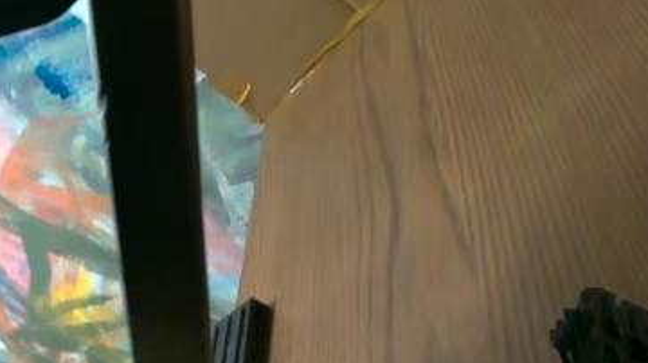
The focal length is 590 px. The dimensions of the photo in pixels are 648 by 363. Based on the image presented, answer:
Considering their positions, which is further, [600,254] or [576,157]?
[576,157]

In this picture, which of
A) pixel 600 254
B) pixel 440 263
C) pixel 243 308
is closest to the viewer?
pixel 600 254

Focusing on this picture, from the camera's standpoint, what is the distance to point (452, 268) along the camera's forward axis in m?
0.369

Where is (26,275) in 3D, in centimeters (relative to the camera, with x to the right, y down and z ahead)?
(-59.8, 19.1, 112.2)

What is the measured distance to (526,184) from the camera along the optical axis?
0.358 meters

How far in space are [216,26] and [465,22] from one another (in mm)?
350

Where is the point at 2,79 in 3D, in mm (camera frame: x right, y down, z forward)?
(-483, -152, 819)

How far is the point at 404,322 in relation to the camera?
1.242ft

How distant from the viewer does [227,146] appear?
2.911ft

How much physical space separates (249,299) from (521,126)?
0.272 meters

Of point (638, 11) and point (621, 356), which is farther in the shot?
point (638, 11)

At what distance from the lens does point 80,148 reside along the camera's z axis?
898 mm

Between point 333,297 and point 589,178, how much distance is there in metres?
0.204

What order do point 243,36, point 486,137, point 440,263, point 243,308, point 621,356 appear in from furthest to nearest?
1. point 243,36
2. point 243,308
3. point 486,137
4. point 440,263
5. point 621,356

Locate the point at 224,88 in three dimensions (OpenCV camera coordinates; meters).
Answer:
(-0.140, -0.130, 0.801)

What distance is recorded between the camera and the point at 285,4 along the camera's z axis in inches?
28.28

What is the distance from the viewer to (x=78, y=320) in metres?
1.208

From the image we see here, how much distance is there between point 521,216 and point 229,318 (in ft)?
0.939

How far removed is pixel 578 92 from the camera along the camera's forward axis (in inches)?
14.24

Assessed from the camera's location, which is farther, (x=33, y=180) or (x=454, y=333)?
(x=33, y=180)

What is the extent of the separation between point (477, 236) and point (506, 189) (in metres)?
0.033

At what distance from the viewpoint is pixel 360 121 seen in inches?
22.77

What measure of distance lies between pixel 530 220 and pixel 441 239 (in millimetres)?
65
